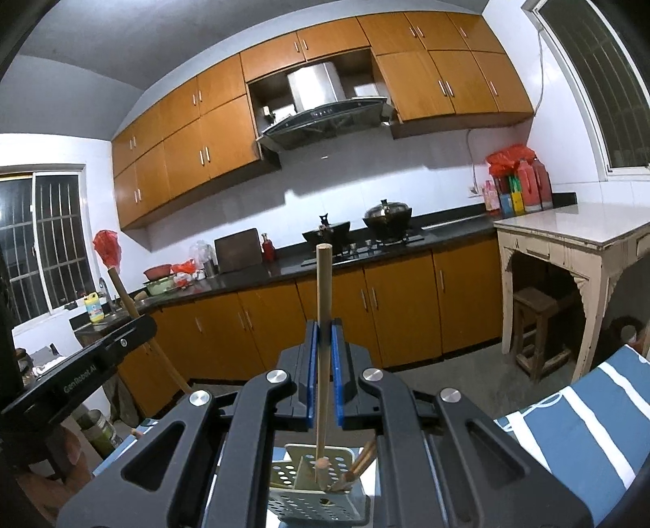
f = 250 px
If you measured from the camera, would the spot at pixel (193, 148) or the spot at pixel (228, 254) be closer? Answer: spot at pixel (193, 148)
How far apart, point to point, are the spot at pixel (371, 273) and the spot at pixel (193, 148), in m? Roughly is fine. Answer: 1.5
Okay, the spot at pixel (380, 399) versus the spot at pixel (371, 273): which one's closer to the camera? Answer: spot at pixel (380, 399)
